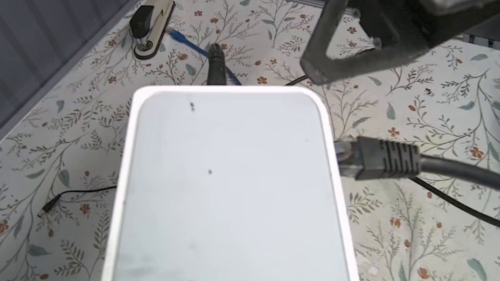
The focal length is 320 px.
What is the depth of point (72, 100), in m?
0.523
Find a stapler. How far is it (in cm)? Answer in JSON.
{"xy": [151, 23], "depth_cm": 56.1}
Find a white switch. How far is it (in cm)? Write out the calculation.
Position in the image: (232, 232)
Edge pixels: (105, 255), (355, 255)
Span in the image = 355 - 105 = 250 px
Actual span ≈ 7.0 cm
Depth = focal length × actual span / span in the image = 320 × 7.0 / 250 = 9.0 cm
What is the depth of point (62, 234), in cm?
40.2
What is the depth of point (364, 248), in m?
0.369
